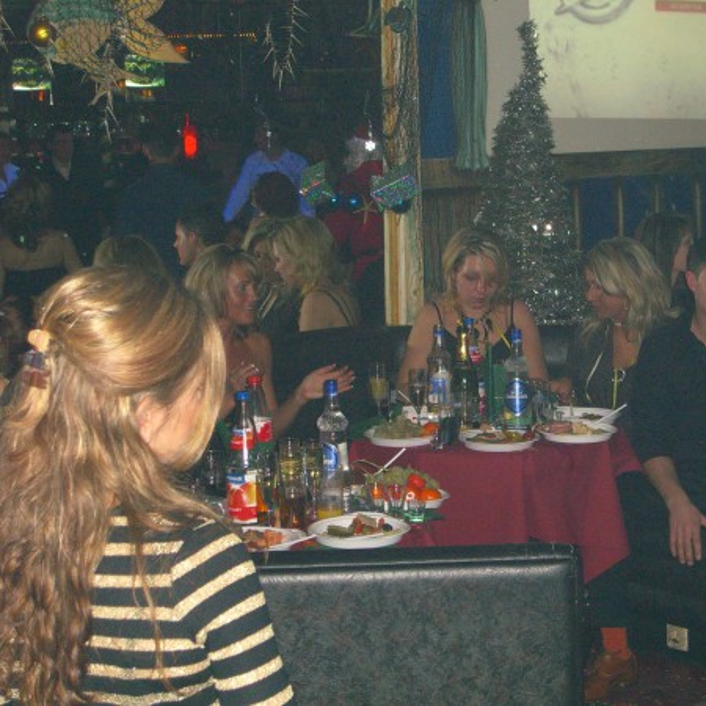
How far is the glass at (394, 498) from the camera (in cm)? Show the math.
Opposite edges: (396, 484), (395, 516)
Real size ≈ 7.6 cm
Size in the image = √((396 - 395)² + (516 - 484)²) = 32 px
Focal length ≈ 1850 px
Depth = focal length × real size / size in the image = 1850 × 7.6 / 32 = 439.4 cm
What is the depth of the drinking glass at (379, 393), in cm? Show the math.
Opposite edges: (376, 361), (382, 417)
Real size ≈ 16.7 cm
Size in the image = √((382 - 376)² + (417 - 361)²) = 56 px
Depth = focal length × real size / size in the image = 1850 × 16.7 / 56 = 551.7 cm
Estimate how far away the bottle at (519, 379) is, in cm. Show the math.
Opposite edges: (513, 327), (520, 431)
Real size ≈ 29.9 cm
Size in the image = √((520 - 513)² + (431 - 327)²) = 104 px
Depth = focal length × real size / size in the image = 1850 × 29.9 / 104 = 531.9 cm
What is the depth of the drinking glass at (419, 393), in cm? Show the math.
Opposite edges: (418, 369), (418, 418)
Real size ≈ 14.8 cm
Size in the image = 418 - 369 = 49 px
Depth = focal length × real size / size in the image = 1850 × 14.8 / 49 = 558.8 cm
